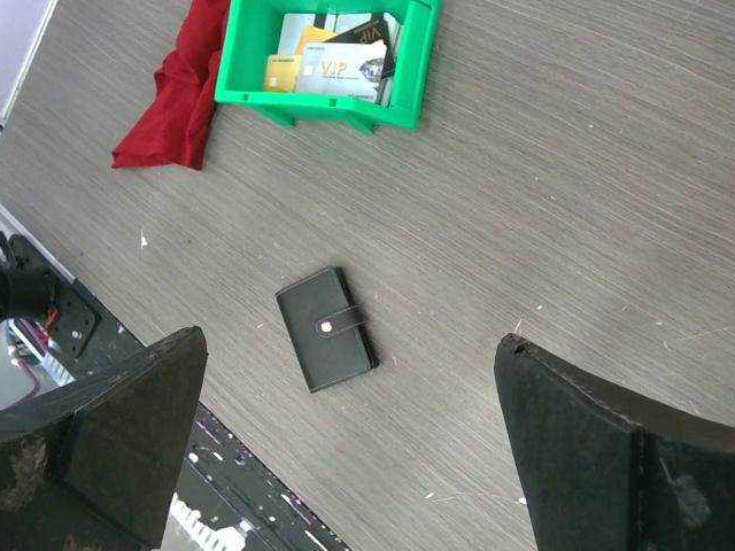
> Checking alignment with the card holder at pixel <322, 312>: does the arm go left or right?
A. left
B. right
A
> from the fingertips, is the white VIP card at pixel <341, 66> under 35 inches away
A. No
B. Yes
B
> Operator check: the green bin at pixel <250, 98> left or right of TCP?
A. left
B. right
A
> Guess how far the card holder is from the lens.
A. 4.3 inches
B. 18.4 inches
C. 8.9 inches
D. 38.2 inches
B
